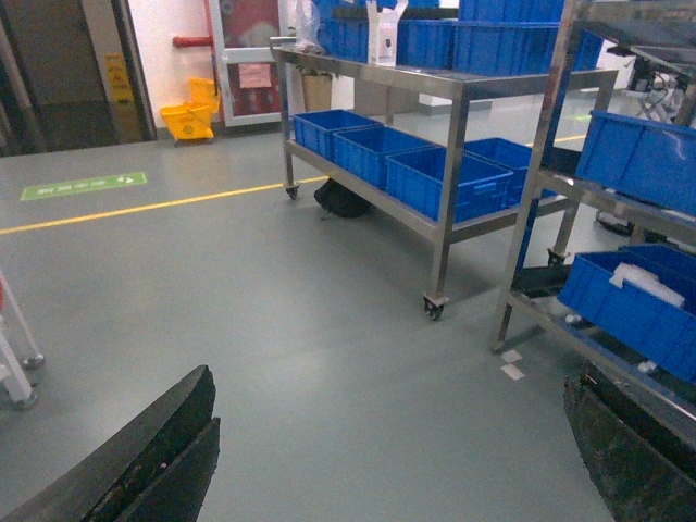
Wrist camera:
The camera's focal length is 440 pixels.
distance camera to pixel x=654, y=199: 104 centimetres.
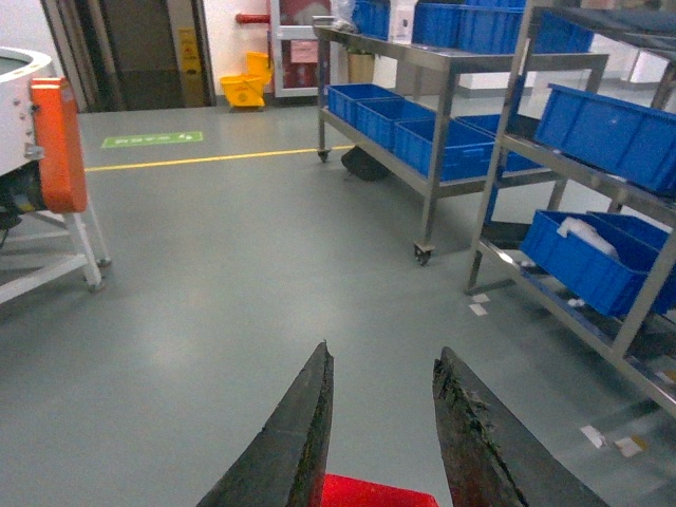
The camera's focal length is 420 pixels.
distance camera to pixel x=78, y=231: 163 centimetres.
